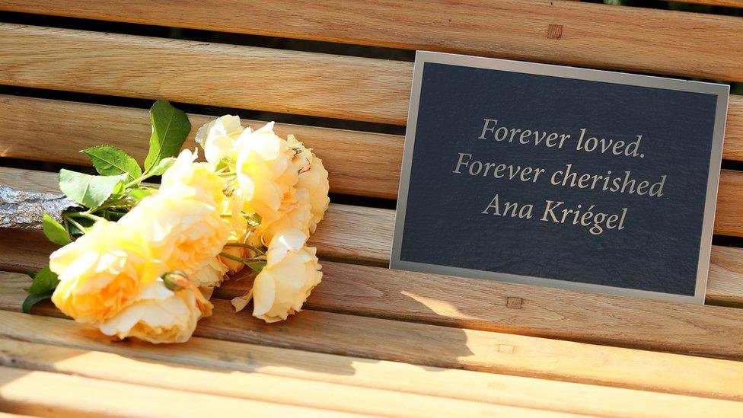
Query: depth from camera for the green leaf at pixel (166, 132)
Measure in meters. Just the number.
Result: 0.884
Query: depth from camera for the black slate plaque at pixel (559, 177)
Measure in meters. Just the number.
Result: 0.929
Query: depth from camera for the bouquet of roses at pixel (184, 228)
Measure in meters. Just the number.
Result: 0.749
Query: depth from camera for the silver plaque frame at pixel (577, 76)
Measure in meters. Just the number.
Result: 0.930
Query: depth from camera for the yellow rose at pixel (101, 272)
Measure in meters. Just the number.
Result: 0.734
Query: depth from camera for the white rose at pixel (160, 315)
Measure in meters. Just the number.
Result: 0.747
